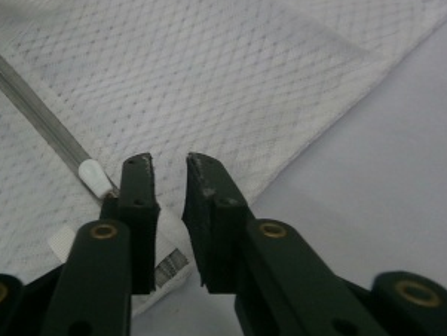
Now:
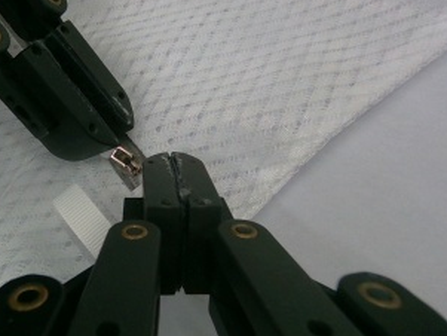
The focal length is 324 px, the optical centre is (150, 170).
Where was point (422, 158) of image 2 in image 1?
[357, 183]
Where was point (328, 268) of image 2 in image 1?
hidden
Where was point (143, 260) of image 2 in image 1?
on the gripper
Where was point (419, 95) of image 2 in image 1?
[353, 129]
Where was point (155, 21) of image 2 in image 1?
[130, 79]
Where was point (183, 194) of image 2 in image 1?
on the gripper
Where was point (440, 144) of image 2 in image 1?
[371, 170]
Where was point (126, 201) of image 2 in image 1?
on the gripper
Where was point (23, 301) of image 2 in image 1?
on the gripper
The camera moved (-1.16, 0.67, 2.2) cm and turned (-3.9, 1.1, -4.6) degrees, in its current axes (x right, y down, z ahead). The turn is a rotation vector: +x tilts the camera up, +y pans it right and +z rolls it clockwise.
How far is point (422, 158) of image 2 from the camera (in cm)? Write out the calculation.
Match in image 1: (357, 183)
Lens distortion: small
With the camera's turn undone = (357, 183) rotated by (3.9, -1.1, 4.6) degrees = (347, 177)
Shift in x = 347 - 422 = -75 px
Pixels from centre = 347 - 150 = 197 px
Depth = (focal length * move right - pixels from centre * move ahead) / shift = (324 * (-1.16) - 197 * 2.2) / (-75) = (-375.84 - 433.4) / (-75) = -809.24 / (-75) = 10.8 cm
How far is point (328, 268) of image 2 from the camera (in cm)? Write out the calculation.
Match in image 1: hidden, so can't triangulate
Estimated depth ≈ 9.8 cm
